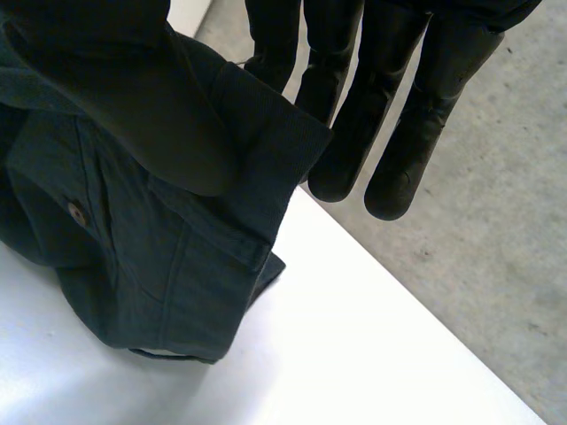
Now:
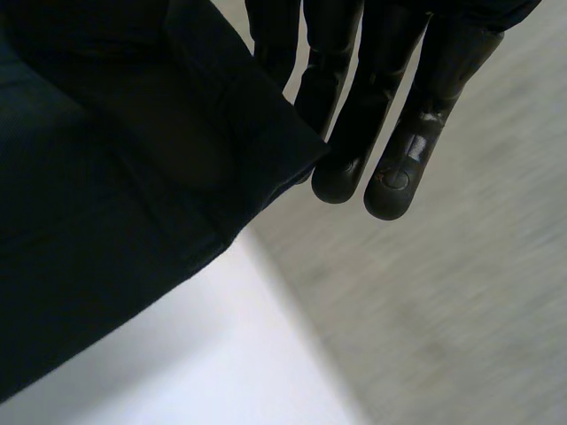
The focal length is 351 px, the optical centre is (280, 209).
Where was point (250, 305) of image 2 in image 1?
[372, 294]
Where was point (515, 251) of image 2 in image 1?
out of view
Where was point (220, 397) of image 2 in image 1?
[374, 359]
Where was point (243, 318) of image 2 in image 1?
[370, 303]
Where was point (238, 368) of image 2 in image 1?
[380, 339]
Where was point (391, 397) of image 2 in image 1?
[513, 353]
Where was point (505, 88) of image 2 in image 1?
[550, 63]
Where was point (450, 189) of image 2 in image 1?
[520, 161]
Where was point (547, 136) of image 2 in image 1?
out of view
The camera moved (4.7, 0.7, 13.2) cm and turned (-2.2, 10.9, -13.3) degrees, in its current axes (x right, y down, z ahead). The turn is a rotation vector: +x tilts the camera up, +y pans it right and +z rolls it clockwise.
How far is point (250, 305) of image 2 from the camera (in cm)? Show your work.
In image 1: (372, 294)
Lens distortion: small
Corrected for the turn = (372, 294) rotated by (2.2, -10.9, 13.3) degrees = (284, 289)
Parallax in x = 284 - 250 = 34 px
Pixels from centre = 284 - 280 = 4 px
Depth = (focal length * move right - pixels from centre * move ahead) / parallax = (351 * 4.7 - 4 * 13.2) / 34 = (1649.7 - 52.8) / 34 = 1596.9 / 34 = 47.0 cm
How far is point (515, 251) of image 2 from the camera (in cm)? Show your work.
In image 1: out of view, so can't triangulate
Depth ≈ 47.7 cm
